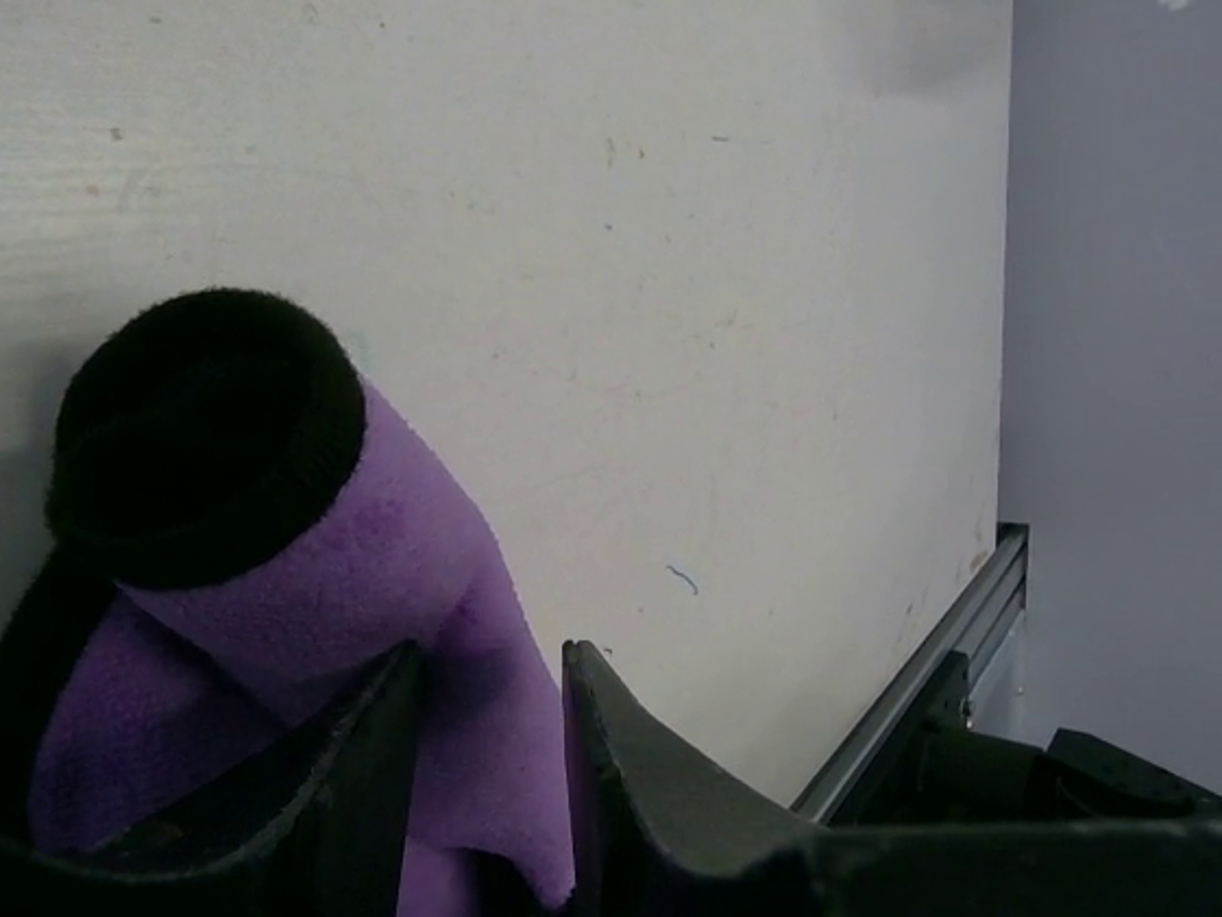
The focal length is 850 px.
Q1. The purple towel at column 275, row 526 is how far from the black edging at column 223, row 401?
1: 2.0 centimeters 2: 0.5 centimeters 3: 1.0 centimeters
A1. 1

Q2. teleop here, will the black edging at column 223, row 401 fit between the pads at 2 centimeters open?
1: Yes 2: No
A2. 2

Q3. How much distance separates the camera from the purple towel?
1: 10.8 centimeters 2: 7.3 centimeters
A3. 1

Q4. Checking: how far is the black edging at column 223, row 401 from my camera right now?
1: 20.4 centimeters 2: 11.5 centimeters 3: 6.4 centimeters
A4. 2

